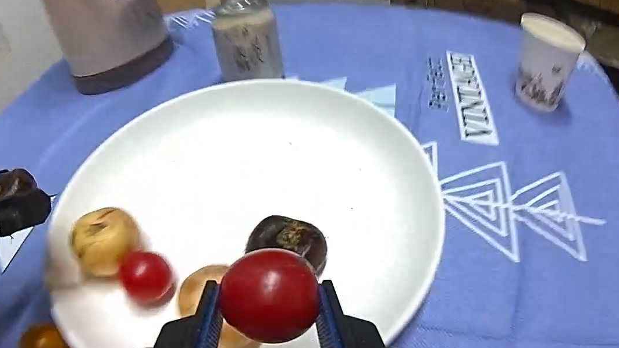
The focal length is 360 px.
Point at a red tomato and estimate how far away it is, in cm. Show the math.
Position in the image: (267, 297)
Endpoints: (219, 295), (318, 295)
Apparent size = 318 - 219 = 99 px
True size ≈ 3.0 cm
Depth = focal length · true size / apparent size = 360 · 3.0 / 99 = 10.9 cm
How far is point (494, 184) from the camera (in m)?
0.232
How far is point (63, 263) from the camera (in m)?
0.206
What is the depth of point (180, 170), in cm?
28.0
